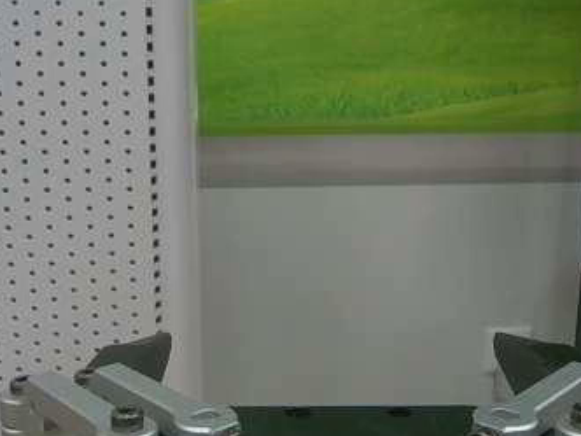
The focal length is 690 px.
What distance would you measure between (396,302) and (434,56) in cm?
41.6

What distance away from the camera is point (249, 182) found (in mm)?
1120

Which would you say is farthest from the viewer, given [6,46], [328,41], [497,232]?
[497,232]

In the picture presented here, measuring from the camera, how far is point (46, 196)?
0.574 metres

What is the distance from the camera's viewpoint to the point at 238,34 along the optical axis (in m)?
1.063

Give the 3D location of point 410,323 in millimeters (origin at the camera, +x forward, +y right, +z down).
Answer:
(1198, 208, 181)

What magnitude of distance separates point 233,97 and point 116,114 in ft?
1.758

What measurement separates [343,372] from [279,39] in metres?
0.576

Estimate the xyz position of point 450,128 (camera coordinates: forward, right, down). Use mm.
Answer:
(1120, 263, -147)

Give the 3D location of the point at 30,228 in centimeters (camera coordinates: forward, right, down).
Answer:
(57.9, -21.7, 0.9)

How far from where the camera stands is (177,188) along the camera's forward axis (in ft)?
1.956

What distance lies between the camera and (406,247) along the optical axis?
3.822 ft

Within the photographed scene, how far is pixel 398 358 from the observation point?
1213mm

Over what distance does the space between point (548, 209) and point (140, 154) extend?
0.819 metres

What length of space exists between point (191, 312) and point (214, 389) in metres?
0.580

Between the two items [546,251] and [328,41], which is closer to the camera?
[328,41]

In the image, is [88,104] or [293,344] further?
[293,344]

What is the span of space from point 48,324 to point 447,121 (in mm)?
739

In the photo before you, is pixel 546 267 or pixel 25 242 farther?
pixel 546 267

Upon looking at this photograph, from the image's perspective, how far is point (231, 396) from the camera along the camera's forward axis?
1.184 metres

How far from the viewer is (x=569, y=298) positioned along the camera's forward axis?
3.958 ft

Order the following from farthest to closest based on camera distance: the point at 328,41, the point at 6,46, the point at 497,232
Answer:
the point at 497,232, the point at 328,41, the point at 6,46

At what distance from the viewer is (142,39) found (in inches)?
21.73
